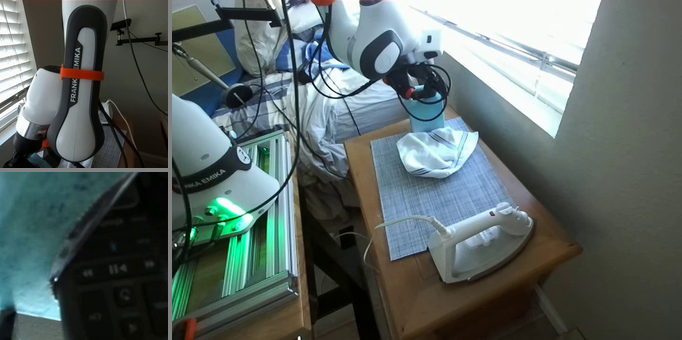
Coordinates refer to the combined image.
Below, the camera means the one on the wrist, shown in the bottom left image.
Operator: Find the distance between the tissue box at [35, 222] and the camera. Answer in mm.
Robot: 104 millimeters
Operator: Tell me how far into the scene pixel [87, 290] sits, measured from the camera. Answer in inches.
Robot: 4.6 inches
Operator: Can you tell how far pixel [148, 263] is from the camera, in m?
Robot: 0.122 meters
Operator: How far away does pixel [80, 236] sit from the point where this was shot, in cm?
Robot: 11.3 centimeters
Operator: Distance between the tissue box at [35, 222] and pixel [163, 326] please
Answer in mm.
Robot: 57 millimeters
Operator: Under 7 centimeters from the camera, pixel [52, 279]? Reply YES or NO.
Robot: NO
